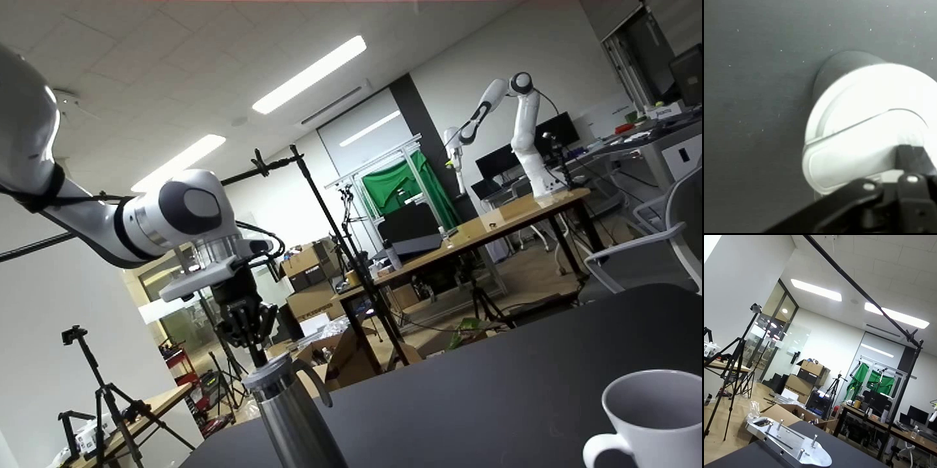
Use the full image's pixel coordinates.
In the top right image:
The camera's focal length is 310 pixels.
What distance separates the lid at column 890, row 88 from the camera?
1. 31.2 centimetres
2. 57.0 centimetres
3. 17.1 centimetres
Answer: 3
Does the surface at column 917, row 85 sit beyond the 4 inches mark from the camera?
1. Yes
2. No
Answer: 1
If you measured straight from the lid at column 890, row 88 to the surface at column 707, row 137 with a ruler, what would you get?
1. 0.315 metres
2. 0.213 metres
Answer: 1
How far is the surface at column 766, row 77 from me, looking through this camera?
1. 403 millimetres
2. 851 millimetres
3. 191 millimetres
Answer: 1
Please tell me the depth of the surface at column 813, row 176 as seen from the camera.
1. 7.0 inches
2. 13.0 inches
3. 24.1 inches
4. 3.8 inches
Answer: 1
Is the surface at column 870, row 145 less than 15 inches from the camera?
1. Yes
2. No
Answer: 1
